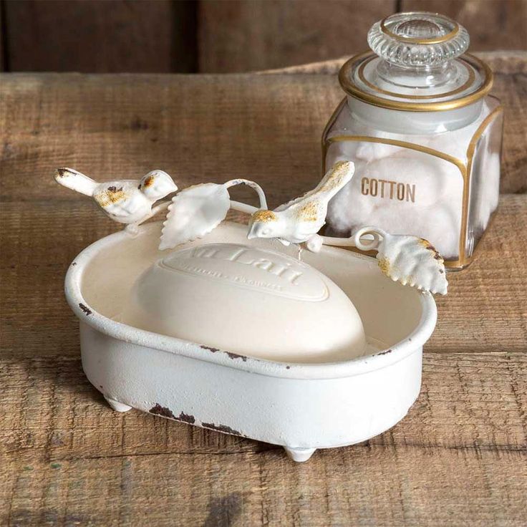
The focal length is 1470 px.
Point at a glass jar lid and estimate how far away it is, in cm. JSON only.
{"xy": [416, 65], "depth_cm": 70.4}
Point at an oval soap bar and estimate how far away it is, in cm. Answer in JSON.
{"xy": [247, 306], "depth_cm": 59.7}
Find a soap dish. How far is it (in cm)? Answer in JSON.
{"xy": [237, 374], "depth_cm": 58.3}
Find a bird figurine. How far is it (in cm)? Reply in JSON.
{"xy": [122, 194], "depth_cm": 63.7}
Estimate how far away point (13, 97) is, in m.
0.893
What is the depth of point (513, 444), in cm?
61.9
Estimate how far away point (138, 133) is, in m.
0.862
